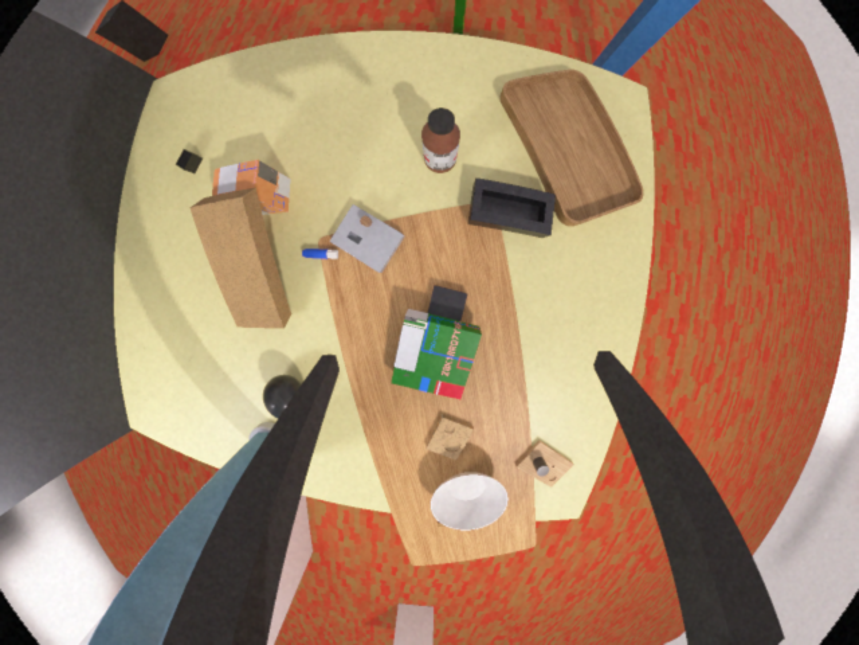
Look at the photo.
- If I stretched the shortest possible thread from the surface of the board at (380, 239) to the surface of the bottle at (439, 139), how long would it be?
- 10.3 cm
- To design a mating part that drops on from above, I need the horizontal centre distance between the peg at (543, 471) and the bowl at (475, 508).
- 13.0 cm
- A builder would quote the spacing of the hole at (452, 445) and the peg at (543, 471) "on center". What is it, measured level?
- 15.6 cm
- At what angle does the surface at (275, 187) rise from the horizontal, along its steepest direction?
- 90°
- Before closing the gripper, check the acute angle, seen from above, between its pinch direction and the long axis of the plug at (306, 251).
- 6°
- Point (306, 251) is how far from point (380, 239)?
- 11.3 cm
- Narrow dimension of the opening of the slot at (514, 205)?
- 3.0 cm
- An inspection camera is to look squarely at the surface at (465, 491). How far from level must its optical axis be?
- 90°
